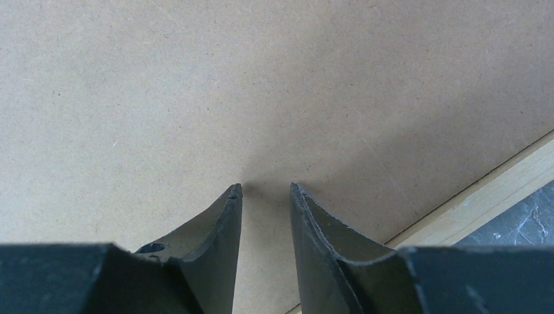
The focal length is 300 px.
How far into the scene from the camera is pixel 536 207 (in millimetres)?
150

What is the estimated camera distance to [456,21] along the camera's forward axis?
133 millimetres

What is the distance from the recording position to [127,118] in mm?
155

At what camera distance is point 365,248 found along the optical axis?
0.074 m

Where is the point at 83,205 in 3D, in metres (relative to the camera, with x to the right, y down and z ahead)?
(-0.109, 0.027, 0.166)

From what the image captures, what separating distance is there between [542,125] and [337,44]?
97 millimetres

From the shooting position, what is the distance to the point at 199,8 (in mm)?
143

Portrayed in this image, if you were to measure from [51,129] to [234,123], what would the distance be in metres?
0.103

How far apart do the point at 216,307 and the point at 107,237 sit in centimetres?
12.1

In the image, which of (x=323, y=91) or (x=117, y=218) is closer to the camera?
(x=323, y=91)

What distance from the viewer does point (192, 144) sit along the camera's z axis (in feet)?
0.505

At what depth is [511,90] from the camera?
0.441 feet

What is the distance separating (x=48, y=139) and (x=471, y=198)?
0.712 ft

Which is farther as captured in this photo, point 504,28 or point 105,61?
point 105,61

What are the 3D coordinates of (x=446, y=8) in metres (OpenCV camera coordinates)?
(0.074, -0.065, 0.132)

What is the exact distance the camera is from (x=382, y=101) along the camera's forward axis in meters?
0.141

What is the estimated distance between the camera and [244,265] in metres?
0.161

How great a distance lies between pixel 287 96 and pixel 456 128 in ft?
0.259

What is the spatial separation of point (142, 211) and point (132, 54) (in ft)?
0.271

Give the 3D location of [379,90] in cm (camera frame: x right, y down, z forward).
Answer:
(4.7, -3.1, 14.1)
